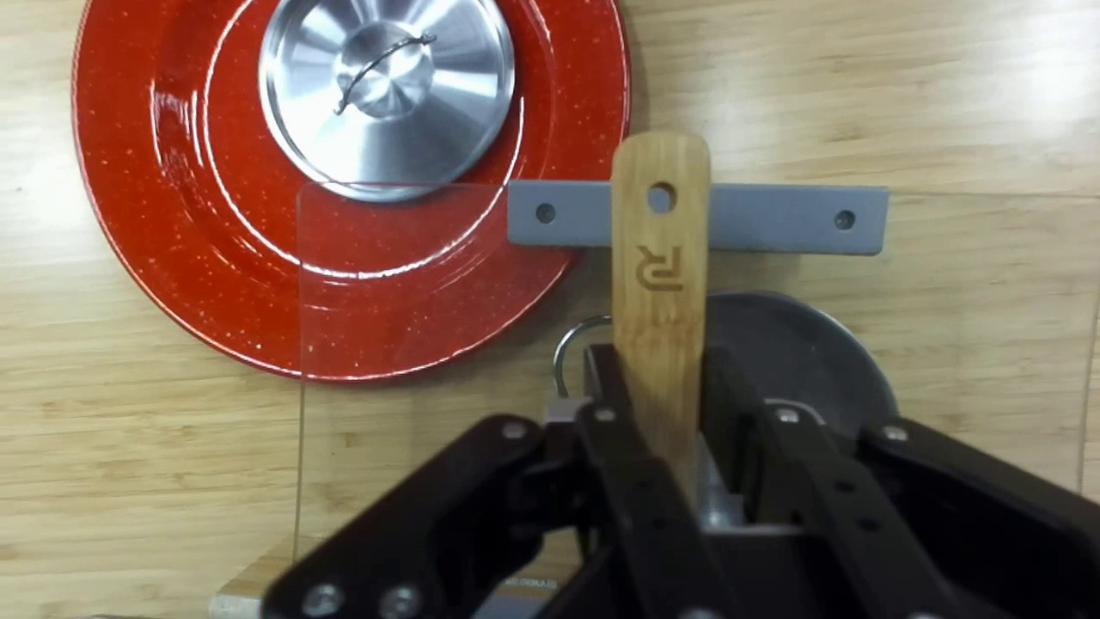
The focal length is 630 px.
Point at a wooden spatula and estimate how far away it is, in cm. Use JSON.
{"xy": [663, 157], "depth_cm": 15.4}
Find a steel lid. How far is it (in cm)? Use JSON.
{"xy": [388, 71], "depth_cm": 29.4}
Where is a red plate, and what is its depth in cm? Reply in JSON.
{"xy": [192, 179], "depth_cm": 30.0}
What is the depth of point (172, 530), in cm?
30.9
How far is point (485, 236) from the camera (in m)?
0.290
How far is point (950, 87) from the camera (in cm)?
28.3
